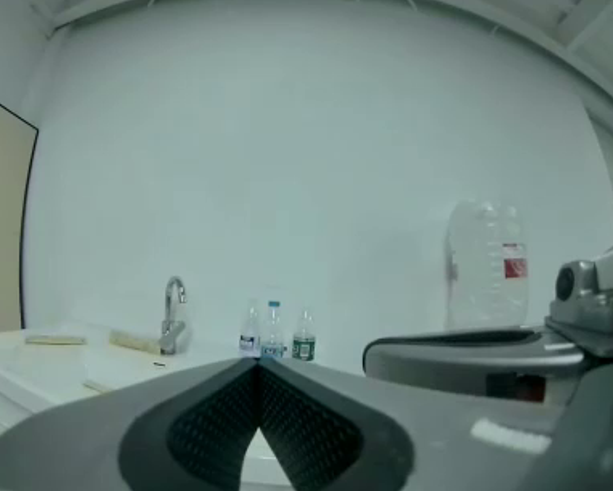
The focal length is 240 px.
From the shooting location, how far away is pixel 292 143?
0.898m

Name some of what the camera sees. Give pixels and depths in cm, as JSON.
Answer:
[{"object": "faucet", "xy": [169, 323], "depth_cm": 68.3}]

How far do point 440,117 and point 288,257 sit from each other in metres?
0.921

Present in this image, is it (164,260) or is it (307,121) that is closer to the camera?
(164,260)

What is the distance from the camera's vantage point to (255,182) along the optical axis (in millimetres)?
865

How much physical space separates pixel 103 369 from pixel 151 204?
2.080 ft

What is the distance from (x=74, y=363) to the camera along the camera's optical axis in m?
0.519

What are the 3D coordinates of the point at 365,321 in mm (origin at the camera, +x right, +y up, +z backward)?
(211, -268, -852)

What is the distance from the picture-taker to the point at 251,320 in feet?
2.359

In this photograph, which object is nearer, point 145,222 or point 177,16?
point 145,222

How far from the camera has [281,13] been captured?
989 mm

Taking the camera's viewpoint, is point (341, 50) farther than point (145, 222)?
Yes

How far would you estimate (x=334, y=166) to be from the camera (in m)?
0.904

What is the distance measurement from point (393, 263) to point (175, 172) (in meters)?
0.904

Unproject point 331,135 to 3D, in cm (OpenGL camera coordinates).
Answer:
(10.9, 43.1, -91.7)

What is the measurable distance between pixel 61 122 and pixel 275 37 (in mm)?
1234

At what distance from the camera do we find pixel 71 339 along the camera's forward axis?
0.572 metres

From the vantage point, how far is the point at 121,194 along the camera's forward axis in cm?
80.0
